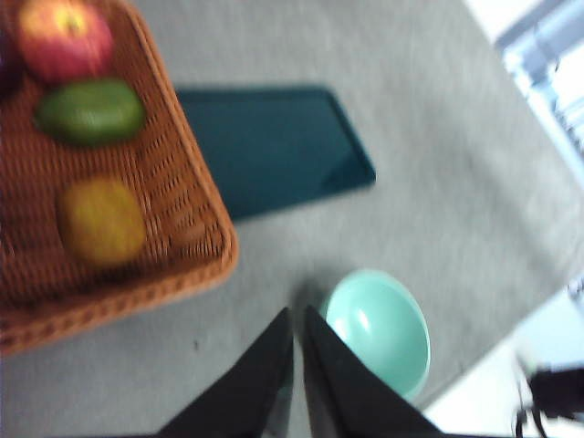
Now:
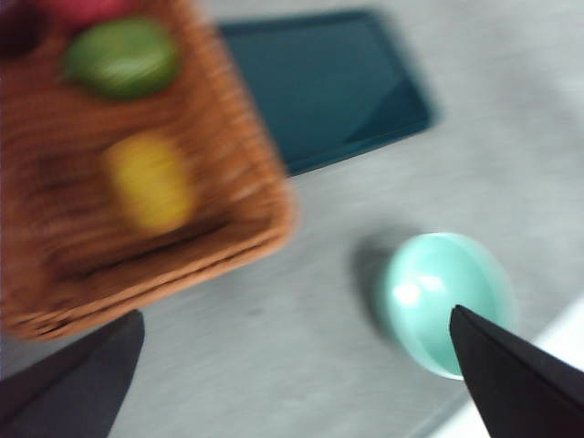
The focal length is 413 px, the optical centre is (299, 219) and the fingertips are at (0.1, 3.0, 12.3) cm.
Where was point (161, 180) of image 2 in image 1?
[116, 215]
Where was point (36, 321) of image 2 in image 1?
out of view
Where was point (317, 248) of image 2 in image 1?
[259, 288]
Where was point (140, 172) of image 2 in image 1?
[98, 207]
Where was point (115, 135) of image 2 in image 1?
[78, 177]
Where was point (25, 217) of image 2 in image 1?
out of view
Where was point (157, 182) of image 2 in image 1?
[113, 217]
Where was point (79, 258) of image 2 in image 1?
[26, 287]
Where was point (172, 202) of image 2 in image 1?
[124, 237]
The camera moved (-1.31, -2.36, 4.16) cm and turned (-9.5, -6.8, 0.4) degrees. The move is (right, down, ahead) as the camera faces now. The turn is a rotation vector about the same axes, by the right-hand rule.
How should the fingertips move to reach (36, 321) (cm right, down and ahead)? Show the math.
Match in image 1: out of view, so can't triangulate
Depth ~ 21.8 cm
Right of the camera ~ -13.7 cm
Down from the camera ~ 5.3 cm
From the fingertips = (right, down, depth) - fingertips = (-13.7, 5.3, 21.8) - (0.1, 3.0, 12.3) = (-13.8, 2.3, 9.5) cm
Between the fingers? no
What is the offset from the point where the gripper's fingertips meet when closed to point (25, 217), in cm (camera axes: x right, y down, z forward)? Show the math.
Match in image 1: out of view, so can't triangulate
Depth ~ 27.7 cm
Right of the camera ~ -18.2 cm
Down from the camera ~ -0.1 cm
From the fingertips = (right, down, depth) - fingertips = (-18.2, -0.1, 27.7) - (0.1, 3.0, 12.3) = (-18.3, -3.1, 15.4) cm
Between the fingers? no
